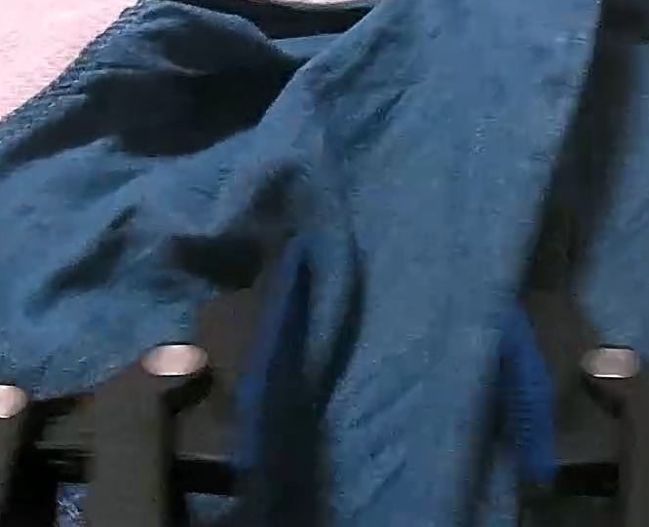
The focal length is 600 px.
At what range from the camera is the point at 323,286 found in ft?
0.419

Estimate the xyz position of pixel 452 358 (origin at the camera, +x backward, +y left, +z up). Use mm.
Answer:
(-118, -25, -20)

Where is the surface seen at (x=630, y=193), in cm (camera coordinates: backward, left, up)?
(-14.9, -8.3, 1.6)

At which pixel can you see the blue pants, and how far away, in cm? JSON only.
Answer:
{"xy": [392, 186], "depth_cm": 14.2}

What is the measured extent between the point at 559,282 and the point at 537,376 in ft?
0.203

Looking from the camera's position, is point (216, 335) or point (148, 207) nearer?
point (216, 335)

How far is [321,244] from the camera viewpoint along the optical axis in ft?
0.436

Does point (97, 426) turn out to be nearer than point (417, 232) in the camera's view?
Yes

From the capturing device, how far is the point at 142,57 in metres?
0.146

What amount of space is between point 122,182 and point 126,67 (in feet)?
0.100

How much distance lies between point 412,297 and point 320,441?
1.43 inches

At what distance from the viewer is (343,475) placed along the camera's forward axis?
0.378ft

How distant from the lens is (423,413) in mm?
117

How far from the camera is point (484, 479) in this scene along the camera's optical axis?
11.4 cm

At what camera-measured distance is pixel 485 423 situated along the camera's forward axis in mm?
114

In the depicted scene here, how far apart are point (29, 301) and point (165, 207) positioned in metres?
0.040

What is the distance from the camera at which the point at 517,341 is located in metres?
0.090

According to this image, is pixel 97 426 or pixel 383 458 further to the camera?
pixel 383 458
